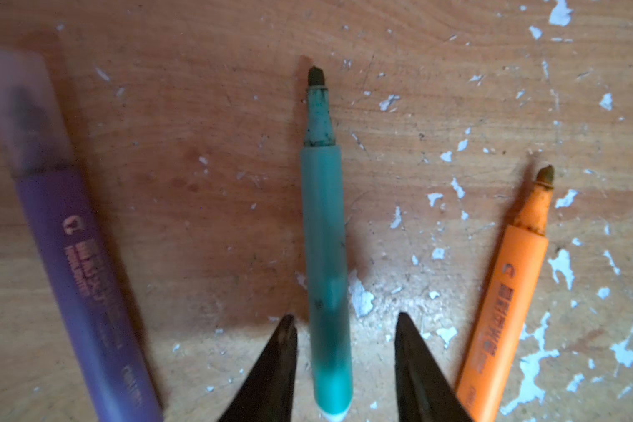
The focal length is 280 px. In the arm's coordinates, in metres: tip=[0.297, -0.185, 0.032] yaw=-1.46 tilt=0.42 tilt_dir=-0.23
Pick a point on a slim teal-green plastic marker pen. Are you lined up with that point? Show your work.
Slim teal-green plastic marker pen: pixel (321, 155)
Going straight down, the gripper lands at: (334, 317)
Offset right in the picture ≈ -0.005 m
Offset up in the picture ≈ 0.055 m
Picture right, in the arm's axes = (cos(yaw), sin(yaw)) = (cos(-1.46), sin(-1.46)) = (0.111, -0.994)
Picture up, in the arm's axes = (-sin(yaw), cos(yaw)) = (0.994, 0.111)
Move = offset right · picture right + offset up · picture up = -0.005 · (0.111, -0.994) + 0.055 · (0.994, 0.111) = (0.054, 0.011) m
Goal = tip + move = (0.297, -0.185) + (0.054, 0.011) = (0.351, -0.174) m
Length of the move = √(0.054² + 0.011²) = 0.055 m
Lined up (within 0.02 m)? 0.055 ≥ 0.02, so no
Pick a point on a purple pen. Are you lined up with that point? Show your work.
Purple pen: pixel (12, 77)
Going straight down, the gripper lands at: (334, 317)
Offset right in the picture ≈ -0.100 m
Offset up in the picture ≈ 0.078 m
Picture right, in the arm's axes = (cos(yaw), sin(yaw)) = (cos(-1.46), sin(-1.46)) = (0.111, -0.994)
Picture up, in the arm's axes = (-sin(yaw), cos(yaw)) = (0.994, 0.111)
Move = offset right · picture right + offset up · picture up = -0.100 · (0.111, -0.994) + 0.078 · (0.994, 0.111) = (0.066, 0.108) m
Goal = tip + move = (0.297, -0.185) + (0.066, 0.108) = (0.363, -0.077) m
Length of the move = √(0.066² + 0.108²) = 0.127 m
Lined up (within 0.02 m)? 0.127 ≥ 0.02, so no
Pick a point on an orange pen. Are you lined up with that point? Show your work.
Orange pen: pixel (523, 245)
Going straight down, the gripper lands at: (334, 317)
Offset right in the picture ≈ 0.078 m
Offset up in the picture ≈ 0.021 m
Picture right, in the arm's axes = (cos(yaw), sin(yaw)) = (cos(-1.46), sin(-1.46)) = (0.111, -0.994)
Picture up, in the arm's axes = (-sin(yaw), cos(yaw)) = (0.994, 0.111)
Move = offset right · picture right + offset up · picture up = 0.078 · (0.111, -0.994) + 0.021 · (0.994, 0.111) = (0.030, -0.075) m
Goal = tip + move = (0.297, -0.185) + (0.030, -0.075) = (0.327, -0.260) m
Length of the move = √(0.030² + (-0.075)²) = 0.081 m
Lined up (within 0.02 m)? 0.081 ≥ 0.02, so no
